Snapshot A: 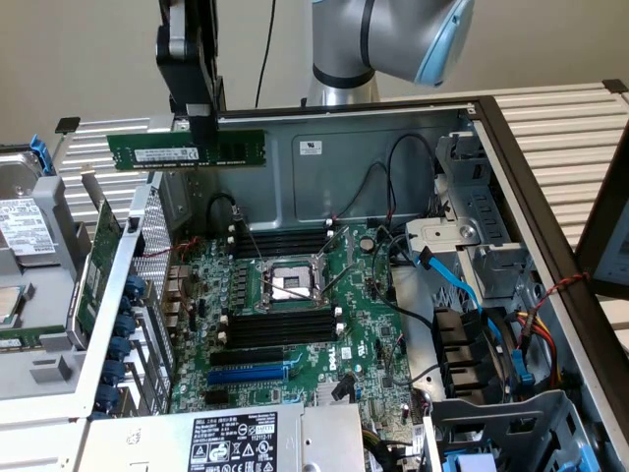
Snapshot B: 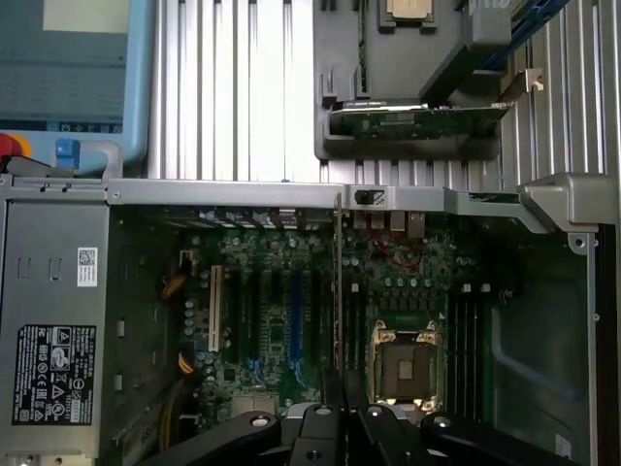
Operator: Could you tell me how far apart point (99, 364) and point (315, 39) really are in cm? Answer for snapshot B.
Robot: It's about 38.2 centimeters.
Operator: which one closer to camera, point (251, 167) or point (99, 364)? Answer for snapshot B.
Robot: Going with point (99, 364).
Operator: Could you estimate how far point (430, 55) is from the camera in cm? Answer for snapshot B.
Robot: 42.8 centimeters, roughly.
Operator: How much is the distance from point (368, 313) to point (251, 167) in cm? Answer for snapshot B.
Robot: The distance is about 20.2 centimeters.
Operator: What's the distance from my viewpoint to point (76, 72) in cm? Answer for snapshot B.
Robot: It's roughly 39.1 centimeters from the lens.
